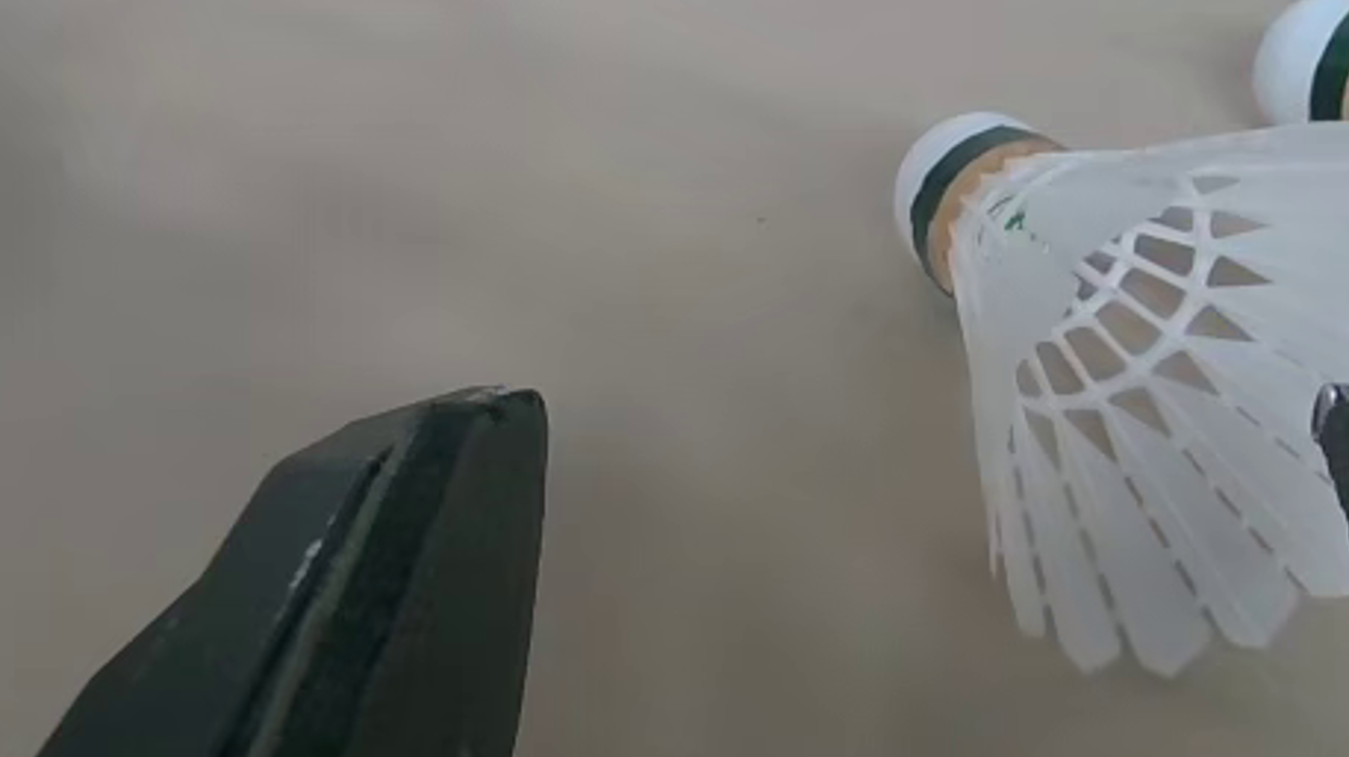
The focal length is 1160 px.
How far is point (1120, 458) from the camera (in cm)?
13.7
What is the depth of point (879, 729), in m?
0.127
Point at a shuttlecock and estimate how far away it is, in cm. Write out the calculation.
Pixel: (1164, 298)
Edges: (1193, 656), (1209, 141)
Apparent span = √((1209 − 1193)² + (656 − 141)²) = 515 px
Real span ≈ 6.5 cm
Depth = focal length × real span / apparent span = 1160 × 6.5 / 515 = 14.6 cm
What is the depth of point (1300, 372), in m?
0.138
